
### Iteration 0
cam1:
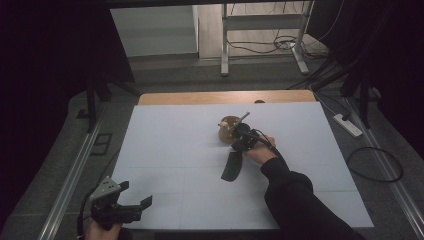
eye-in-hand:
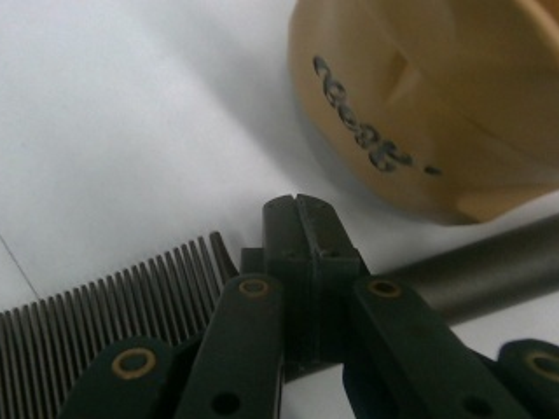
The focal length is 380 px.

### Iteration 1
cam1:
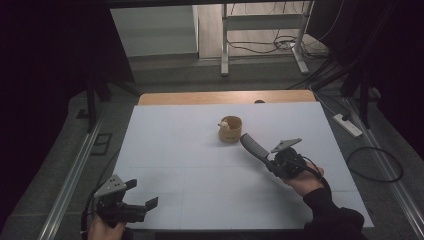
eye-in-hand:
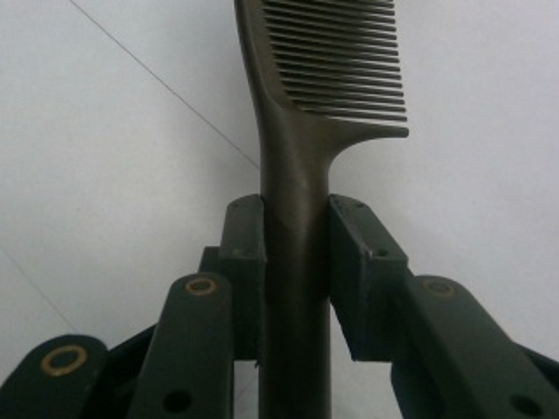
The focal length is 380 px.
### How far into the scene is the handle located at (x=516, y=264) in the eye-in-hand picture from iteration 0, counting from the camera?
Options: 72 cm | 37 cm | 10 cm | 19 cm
10 cm

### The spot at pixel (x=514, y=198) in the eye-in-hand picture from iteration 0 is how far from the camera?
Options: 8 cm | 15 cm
8 cm

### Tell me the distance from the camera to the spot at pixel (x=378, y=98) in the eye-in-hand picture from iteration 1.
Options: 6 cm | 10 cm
10 cm

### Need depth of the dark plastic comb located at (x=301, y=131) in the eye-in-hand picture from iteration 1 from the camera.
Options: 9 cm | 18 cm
9 cm

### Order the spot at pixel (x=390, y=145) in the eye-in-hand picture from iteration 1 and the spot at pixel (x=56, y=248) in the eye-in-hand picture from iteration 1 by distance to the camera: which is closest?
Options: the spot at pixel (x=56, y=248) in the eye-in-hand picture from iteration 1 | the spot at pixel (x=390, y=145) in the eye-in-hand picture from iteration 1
the spot at pixel (x=56, y=248) in the eye-in-hand picture from iteration 1

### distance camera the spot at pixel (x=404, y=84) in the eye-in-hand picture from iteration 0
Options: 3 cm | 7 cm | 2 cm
7 cm

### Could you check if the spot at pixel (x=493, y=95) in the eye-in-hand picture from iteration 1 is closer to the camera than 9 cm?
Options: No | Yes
No

